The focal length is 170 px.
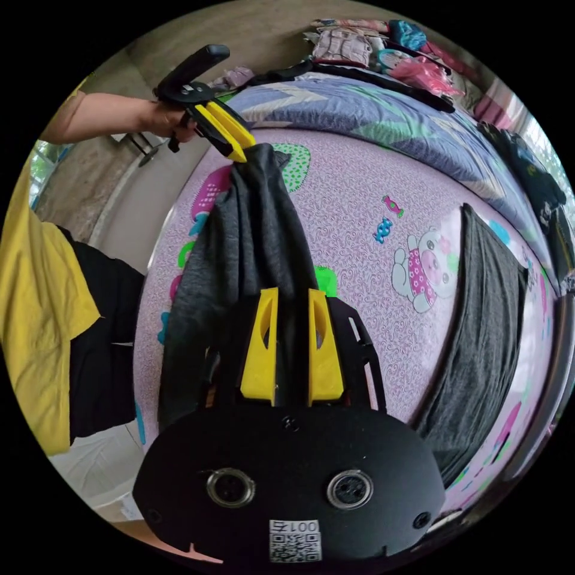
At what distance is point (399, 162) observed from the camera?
22.5cm

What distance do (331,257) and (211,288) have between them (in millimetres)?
154

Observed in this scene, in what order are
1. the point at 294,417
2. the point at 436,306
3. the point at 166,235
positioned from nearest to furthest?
the point at 294,417
the point at 436,306
the point at 166,235

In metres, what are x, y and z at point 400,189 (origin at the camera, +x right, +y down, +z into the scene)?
(0.186, -0.173, 0.215)

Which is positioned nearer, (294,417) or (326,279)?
(294,417)

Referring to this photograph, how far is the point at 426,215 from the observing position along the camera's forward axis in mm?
203

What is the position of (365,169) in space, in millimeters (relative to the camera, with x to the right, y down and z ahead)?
(129, -210, 226)

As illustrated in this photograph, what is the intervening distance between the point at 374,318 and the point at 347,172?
0.23m

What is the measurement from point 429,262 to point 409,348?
126 mm

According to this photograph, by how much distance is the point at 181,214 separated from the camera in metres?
0.24

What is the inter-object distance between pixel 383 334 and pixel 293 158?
306mm

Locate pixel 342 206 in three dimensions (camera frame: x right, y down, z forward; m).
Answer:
(0.076, -0.123, 0.215)

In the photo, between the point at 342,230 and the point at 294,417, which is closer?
the point at 294,417

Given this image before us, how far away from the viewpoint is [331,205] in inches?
8.51

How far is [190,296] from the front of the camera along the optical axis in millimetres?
198

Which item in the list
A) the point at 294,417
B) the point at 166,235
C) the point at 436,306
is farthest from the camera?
the point at 166,235

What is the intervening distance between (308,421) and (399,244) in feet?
0.79

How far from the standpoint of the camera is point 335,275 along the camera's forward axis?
19.9cm

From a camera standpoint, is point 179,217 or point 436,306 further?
point 179,217

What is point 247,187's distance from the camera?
0.21m

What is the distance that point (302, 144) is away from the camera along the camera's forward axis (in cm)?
24.3

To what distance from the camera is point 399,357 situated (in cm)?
17.4
